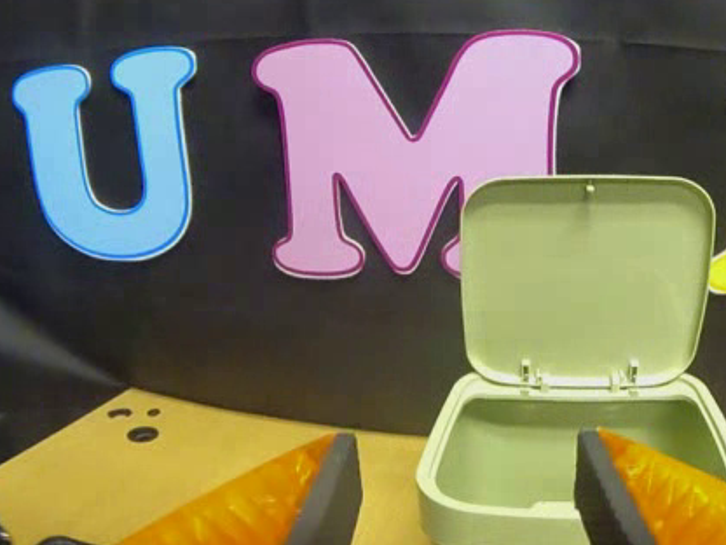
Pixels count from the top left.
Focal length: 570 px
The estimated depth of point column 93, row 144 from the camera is 26.0 inches.
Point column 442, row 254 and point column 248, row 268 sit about 9.5 inches from each other.
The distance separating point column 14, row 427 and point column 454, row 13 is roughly 42.7 inches.
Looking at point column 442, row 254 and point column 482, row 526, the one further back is point column 442, row 254.
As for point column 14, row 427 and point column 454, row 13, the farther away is point column 14, row 427.
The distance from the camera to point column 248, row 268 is 27.0 inches.
